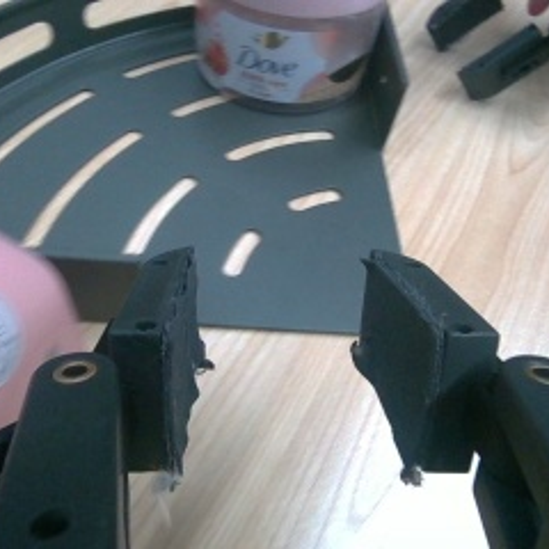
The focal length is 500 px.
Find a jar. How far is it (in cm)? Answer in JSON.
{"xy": [289, 53], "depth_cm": 22.5}
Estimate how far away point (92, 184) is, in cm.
21.9
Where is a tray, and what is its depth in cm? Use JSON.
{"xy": [323, 245], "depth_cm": 20.7}
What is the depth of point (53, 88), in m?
0.252
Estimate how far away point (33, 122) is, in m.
0.240
